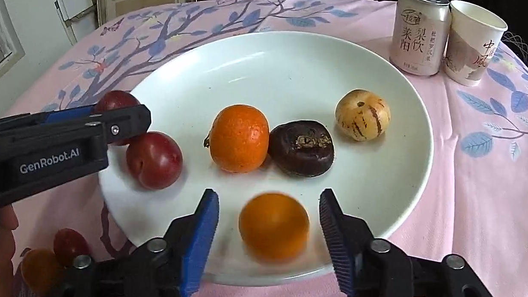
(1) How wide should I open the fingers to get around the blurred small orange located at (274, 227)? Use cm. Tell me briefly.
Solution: That'd be about 4 cm.
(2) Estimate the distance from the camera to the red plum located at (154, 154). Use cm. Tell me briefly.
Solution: That's 16 cm.
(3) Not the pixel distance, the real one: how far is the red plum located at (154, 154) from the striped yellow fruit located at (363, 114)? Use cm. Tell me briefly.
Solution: The distance is about 14 cm.
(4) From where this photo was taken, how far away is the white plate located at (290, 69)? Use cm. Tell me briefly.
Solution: The depth is 27 cm.
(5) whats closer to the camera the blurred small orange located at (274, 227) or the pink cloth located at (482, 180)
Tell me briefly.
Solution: the blurred small orange
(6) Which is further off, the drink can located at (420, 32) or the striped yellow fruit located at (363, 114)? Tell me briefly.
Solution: The drink can sits farther back.
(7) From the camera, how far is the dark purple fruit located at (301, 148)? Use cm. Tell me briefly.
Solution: Maybe 17 cm.
